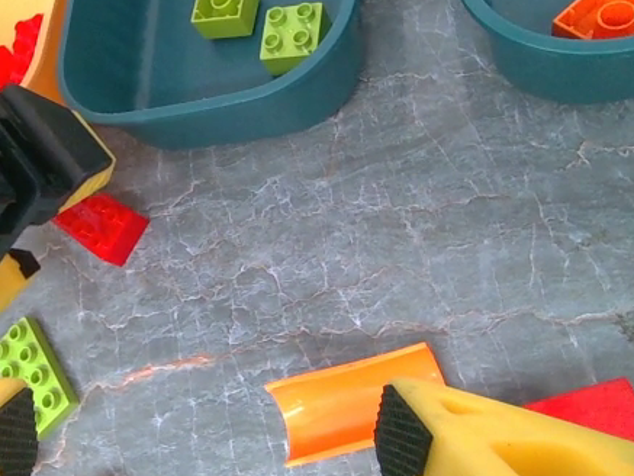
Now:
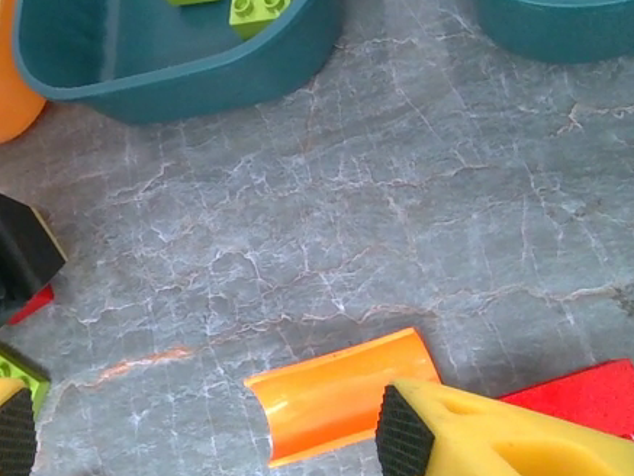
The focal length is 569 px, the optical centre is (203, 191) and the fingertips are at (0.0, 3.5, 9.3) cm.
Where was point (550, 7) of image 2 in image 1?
[561, 54]
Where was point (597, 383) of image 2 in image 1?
[597, 402]
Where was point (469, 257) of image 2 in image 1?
[480, 280]
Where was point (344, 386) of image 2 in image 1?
[358, 395]
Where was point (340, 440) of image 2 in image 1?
[352, 445]
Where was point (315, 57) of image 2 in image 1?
[341, 92]
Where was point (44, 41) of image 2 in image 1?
[85, 66]
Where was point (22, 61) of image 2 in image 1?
[65, 83]
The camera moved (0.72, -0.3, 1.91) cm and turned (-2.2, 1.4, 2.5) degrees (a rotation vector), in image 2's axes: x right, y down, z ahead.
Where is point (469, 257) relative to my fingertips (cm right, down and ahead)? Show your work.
Same point in image 1: (480, 280)
Lens distortion: small
With the camera's turn undone = (480, 280) rotated by (2.2, -1.4, -2.5) degrees = (465, 245)
Parallax in y = 245 - 257 = -12 px
Pixels from centre = 245 - 191 = 54 px
Depth = (focal length * move down - pixels from centre * move ahead) / parallax = (569 * (-0.3) - 54 * 1.91) / (-12) = (-170.7 - 103.14) / (-12) = -273.84 / (-12) = 22.8 cm
Right of the camera = (x - centre x) * depth / focal length = (469 - 203) * 22.8 / 569 = 10.7 cm
Down from the camera = (y - centre y) * depth / focal length = (257 - 191) * 22.8 / 569 = 2.6 cm
From the fingertips = (right, down, depth) - fingertips = (10.7, 2.6, 22.8) - (0.0, 3.5, 9.3) = (10.7, -0.9, 13.5) cm
Would the fingertips close on that exact spot? no
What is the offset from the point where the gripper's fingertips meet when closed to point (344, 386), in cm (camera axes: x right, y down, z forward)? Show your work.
Same point in image 1: (358, 395)
Lens distortion: small
With the camera's turn undone = (358, 395) rotated by (2.2, -1.4, -2.5) degrees = (349, 363)
Parallax in y = 363 - 386 = -23 px
Pixels from centre = 363 - 191 = 172 px
Depth = (focal length * move down - pixels from centre * move ahead) / parallax = (569 * (-0.3) - 172 * 1.91) / (-23) = (-170.7 - 328.52) / (-23) = -499.22 / (-23) = 21.7 cm
Right of the camera = (x - centre x) * depth / focal length = (344 - 203) * 21.7 / 569 = 5.4 cm
Down from the camera = (y - centre y) * depth / focal length = (386 - 191) * 21.7 / 569 = 7.4 cm
From the fingertips = (right, down, depth) - fingertips = (5.4, 7.4, 21.7) - (0.0, 3.5, 9.3) = (5.4, 3.9, 12.4) cm
Would the fingertips close on that exact spot? no
